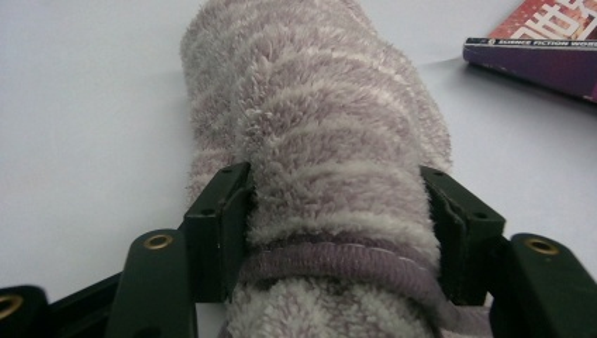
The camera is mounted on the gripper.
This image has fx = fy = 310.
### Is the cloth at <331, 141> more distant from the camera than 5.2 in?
No

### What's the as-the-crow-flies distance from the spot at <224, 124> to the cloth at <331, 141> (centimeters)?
4.9 cm

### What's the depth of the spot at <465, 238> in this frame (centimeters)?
7.0 cm

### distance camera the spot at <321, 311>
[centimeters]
6.3 cm

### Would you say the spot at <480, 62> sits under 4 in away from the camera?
No

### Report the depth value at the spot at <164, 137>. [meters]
0.159 m

